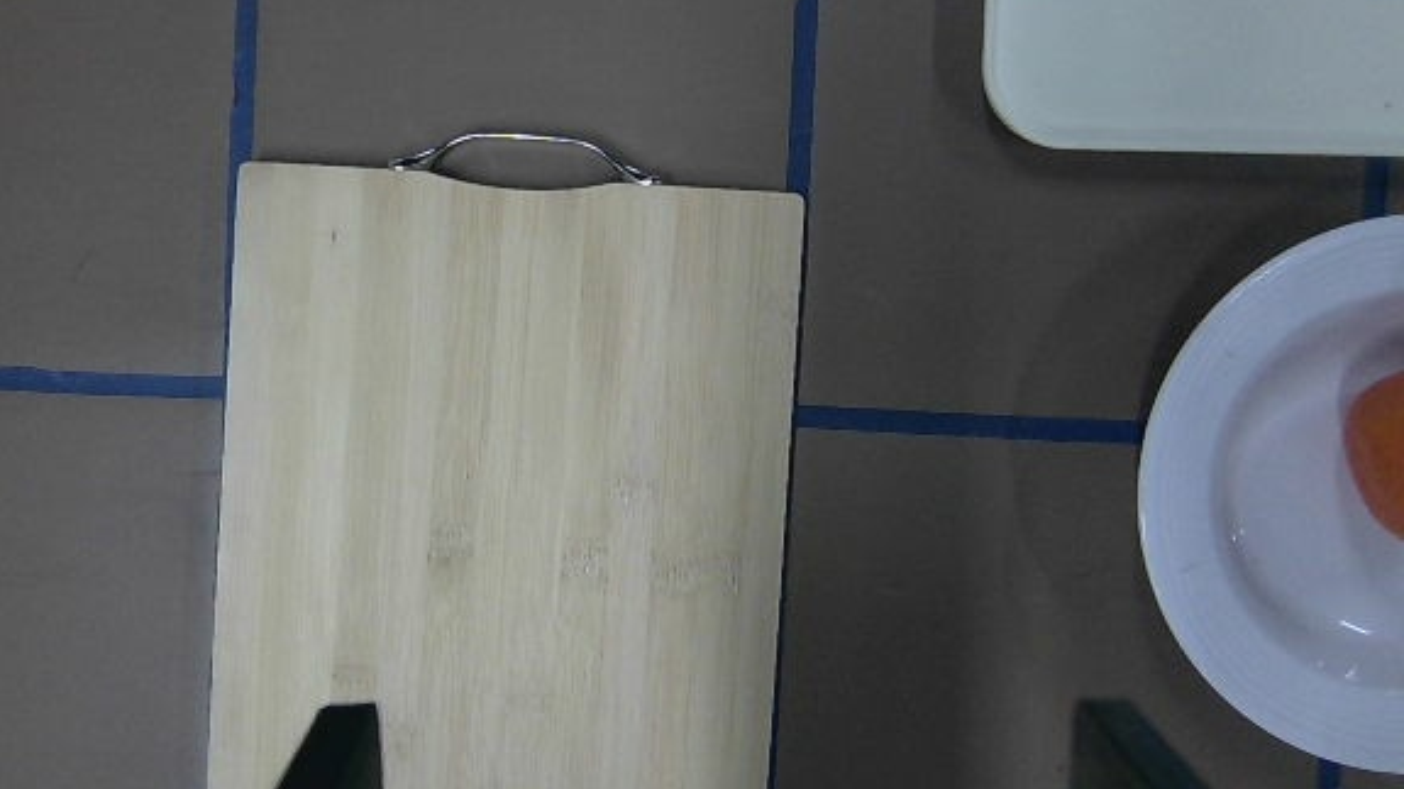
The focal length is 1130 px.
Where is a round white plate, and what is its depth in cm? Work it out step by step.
Position in the image: (1275, 577)
Edges: (1272, 262), (1272, 734)
Size in the image = 734 - 262 = 472 px
Real size: about 19.0 cm
Distance = focal length * real size / size in the image = 1130 * 19.0 / 472 = 45.5 cm
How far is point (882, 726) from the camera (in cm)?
49.3
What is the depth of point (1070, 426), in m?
0.487
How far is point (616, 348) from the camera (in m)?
0.487
